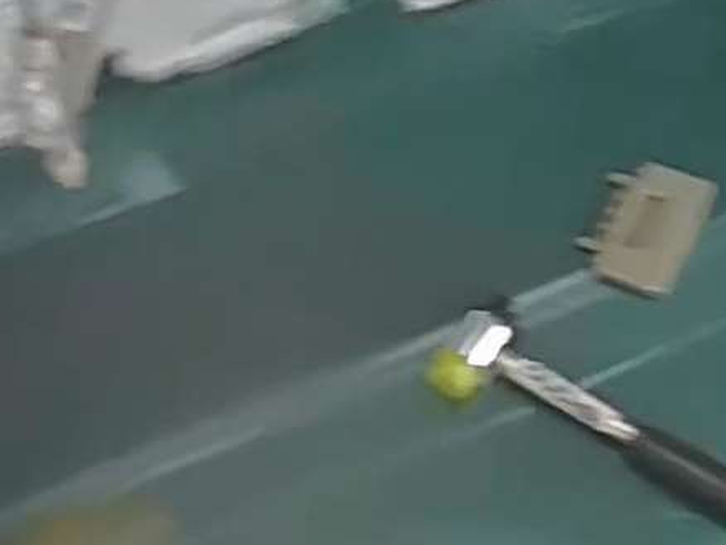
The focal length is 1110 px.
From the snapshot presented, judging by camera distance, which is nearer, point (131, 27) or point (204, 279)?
point (131, 27)

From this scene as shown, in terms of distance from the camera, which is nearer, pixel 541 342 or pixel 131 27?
pixel 131 27

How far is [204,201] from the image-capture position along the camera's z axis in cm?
118.3

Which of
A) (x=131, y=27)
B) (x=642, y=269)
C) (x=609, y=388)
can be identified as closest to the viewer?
(x=642, y=269)

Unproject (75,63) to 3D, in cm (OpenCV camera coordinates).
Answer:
(-7.8, -5.7, 30.8)

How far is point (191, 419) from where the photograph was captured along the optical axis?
1283 mm

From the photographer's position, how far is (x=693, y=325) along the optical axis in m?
1.225

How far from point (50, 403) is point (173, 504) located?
0.173 m

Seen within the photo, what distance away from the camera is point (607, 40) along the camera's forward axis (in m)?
1.191

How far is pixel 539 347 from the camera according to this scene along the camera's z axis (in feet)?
4.256

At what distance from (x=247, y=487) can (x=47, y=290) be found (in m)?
0.303

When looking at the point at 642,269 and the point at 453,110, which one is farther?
the point at 453,110

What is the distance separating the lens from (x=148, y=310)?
125.3 centimetres

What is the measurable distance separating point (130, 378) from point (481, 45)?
543 millimetres

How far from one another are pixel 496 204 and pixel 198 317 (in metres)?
0.355

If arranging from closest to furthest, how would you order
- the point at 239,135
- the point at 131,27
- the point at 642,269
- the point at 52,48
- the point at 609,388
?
the point at 52,48, the point at 642,269, the point at 131,27, the point at 239,135, the point at 609,388

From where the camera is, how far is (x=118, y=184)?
116.4cm

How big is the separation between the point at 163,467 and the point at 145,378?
0.116 metres

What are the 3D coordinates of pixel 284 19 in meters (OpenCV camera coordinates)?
(-0.051, -0.167, 0.731)

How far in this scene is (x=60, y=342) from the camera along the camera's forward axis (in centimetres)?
123.2

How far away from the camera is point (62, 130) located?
0.312 meters

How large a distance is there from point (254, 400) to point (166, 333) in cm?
12.3

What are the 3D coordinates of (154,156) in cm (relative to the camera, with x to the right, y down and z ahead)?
(-21.2, -11.9, 115.6)
